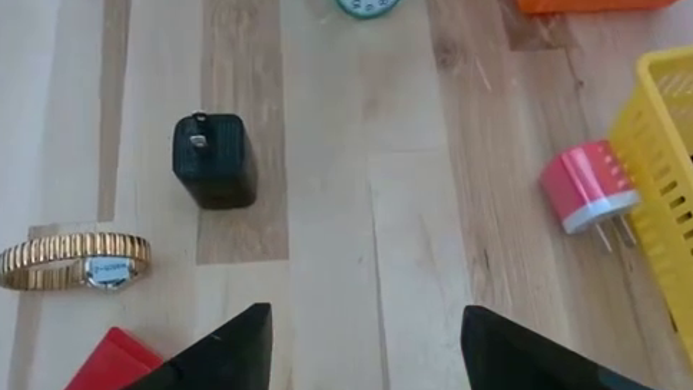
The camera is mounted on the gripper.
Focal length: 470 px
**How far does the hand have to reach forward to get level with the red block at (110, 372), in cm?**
roughly 7.4 cm

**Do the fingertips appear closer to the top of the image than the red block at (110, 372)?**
yes

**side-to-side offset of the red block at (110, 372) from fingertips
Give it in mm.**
103 mm to the left

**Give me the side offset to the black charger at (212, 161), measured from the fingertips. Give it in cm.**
6.0 cm to the left

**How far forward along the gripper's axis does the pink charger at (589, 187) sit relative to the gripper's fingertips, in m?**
roughly 0.111 m

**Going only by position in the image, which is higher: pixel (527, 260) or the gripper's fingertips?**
pixel (527, 260)

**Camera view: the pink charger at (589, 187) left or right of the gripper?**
right

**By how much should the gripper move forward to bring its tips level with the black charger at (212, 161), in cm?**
roughly 11.0 cm

